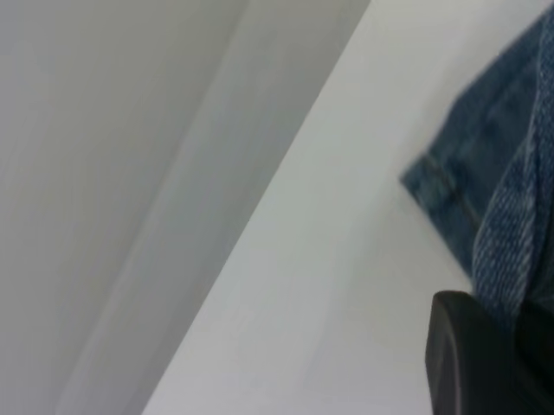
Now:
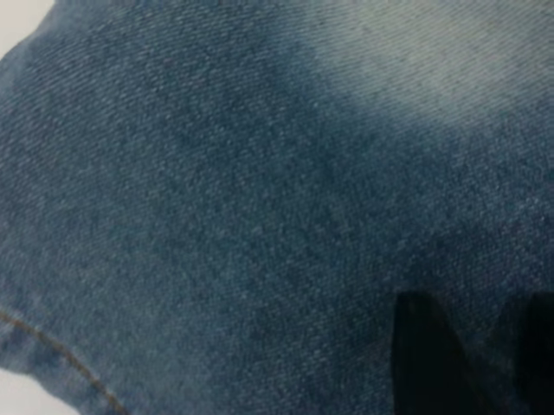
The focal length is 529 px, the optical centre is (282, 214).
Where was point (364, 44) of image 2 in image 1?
out of view
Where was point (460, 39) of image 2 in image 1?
out of view
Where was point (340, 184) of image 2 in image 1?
out of view
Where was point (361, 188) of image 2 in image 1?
out of view
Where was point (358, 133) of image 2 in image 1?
out of view
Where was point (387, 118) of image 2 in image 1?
out of view
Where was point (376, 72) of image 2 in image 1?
out of view
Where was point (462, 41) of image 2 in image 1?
out of view
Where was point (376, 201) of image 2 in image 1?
out of view
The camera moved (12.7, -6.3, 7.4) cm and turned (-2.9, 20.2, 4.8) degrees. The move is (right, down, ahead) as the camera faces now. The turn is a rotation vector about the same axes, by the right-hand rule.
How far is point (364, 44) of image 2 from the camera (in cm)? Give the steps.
Match in image 1: out of view, so can't triangulate
Depth ≈ 12.7 cm
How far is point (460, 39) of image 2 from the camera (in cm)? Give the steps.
Match in image 1: out of view, so can't triangulate
Depth ≈ 12.4 cm
